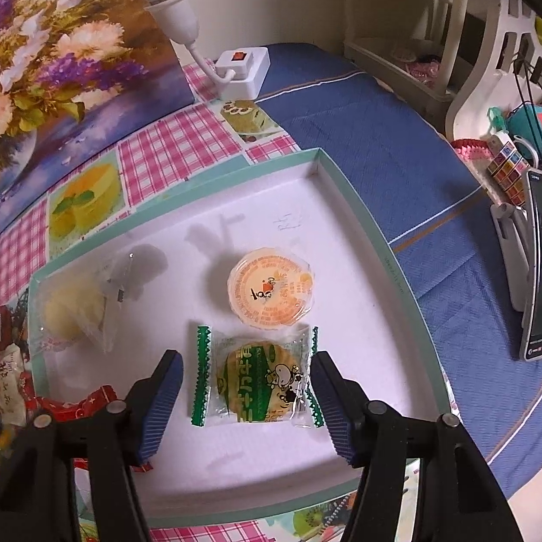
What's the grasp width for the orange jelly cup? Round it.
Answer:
5 centimeters.
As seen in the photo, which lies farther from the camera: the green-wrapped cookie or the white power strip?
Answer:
The white power strip.
